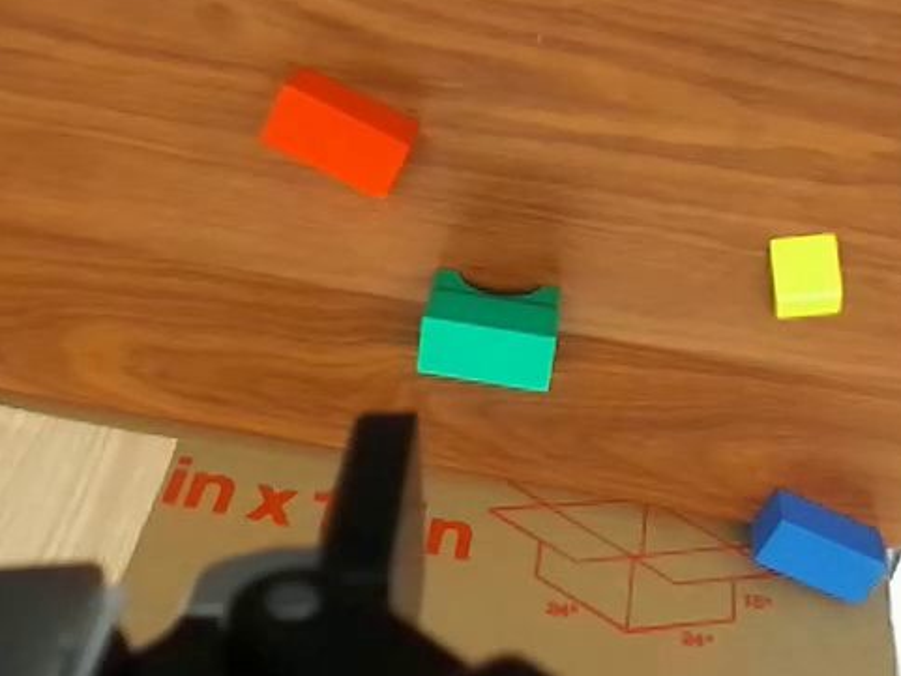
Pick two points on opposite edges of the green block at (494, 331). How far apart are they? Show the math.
Actual size ≈ 5.9 cm
Endpoints: (422, 320), (555, 341)
Size in the image = sqrt((555 - 422)^2 + (341 - 320)^2) = 135 px
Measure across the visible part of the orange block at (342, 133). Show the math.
Actual size ≈ 6.2 cm
Endpoints: (276, 100), (403, 163)
Size in the image = sqrt((403 - 276)^2 + (163 - 100)^2) = 142 px
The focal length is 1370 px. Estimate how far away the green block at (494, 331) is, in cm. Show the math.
Distance from the camera = focal length * actual size / size in the image = 1370 * 5.9 / 135 = 59.9 cm
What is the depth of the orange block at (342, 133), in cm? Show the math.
Distance from the camera = focal length * actual size / size in the image = 1370 * 6.2 / 142 = 59.8 cm
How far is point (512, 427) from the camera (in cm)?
69.2
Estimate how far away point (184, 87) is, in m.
0.625
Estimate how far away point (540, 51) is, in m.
0.603
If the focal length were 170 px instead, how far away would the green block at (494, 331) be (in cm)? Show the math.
Distance from the camera = focal length * actual size / size in the image = 170 * 5.9 / 135 = 7.4 cm
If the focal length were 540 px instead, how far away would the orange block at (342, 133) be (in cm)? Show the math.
Distance from the camera = focal length * actual size / size in the image = 540 * 6.2 / 142 = 23.6 cm
